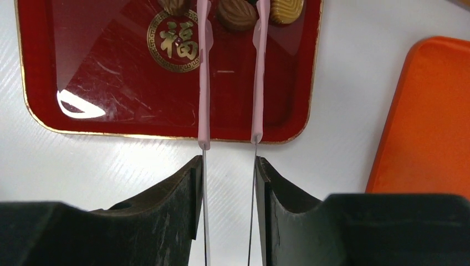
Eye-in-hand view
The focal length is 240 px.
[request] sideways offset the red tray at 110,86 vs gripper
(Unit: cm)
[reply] Left: 11.1 cm.
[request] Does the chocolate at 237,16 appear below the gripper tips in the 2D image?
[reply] No.
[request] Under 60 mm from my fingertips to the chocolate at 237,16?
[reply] No.
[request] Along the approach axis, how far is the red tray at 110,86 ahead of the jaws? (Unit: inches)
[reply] 3.5 in.
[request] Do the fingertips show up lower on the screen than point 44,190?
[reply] No.
